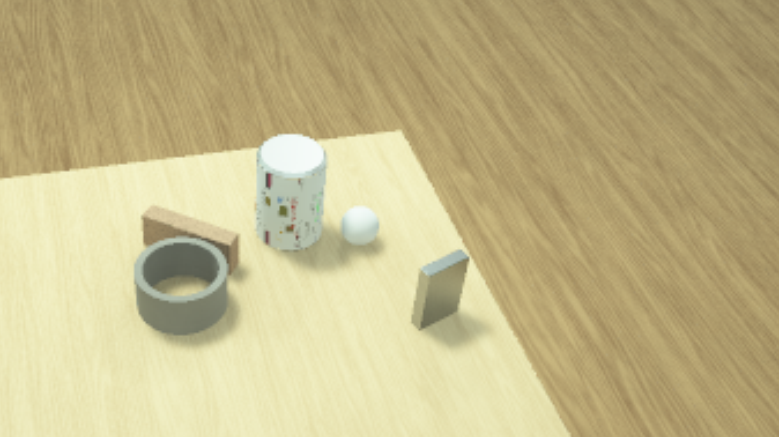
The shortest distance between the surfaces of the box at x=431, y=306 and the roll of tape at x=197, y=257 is 7.5 in.
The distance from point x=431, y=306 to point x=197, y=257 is 9.7 in.
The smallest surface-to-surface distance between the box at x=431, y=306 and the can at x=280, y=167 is 5.9 in.
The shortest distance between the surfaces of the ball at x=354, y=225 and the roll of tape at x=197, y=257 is 5.7 in.
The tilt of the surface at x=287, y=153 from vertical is 90 degrees.
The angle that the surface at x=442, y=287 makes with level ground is 90 degrees.
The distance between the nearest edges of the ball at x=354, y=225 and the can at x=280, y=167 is 0.8 in.
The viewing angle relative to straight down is 49 degrees.
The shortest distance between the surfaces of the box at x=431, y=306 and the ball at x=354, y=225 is 4.3 in.
